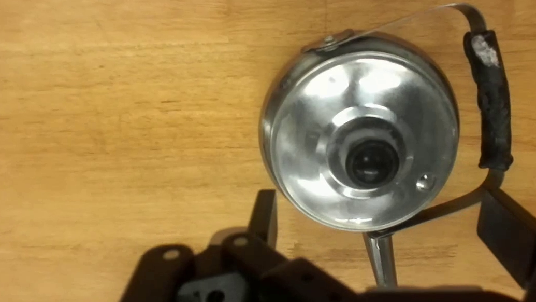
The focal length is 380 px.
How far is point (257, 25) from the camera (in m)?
0.248
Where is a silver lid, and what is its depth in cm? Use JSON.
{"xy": [361, 129], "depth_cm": 17.4}
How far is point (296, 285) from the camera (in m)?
0.088
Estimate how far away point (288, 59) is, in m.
0.255
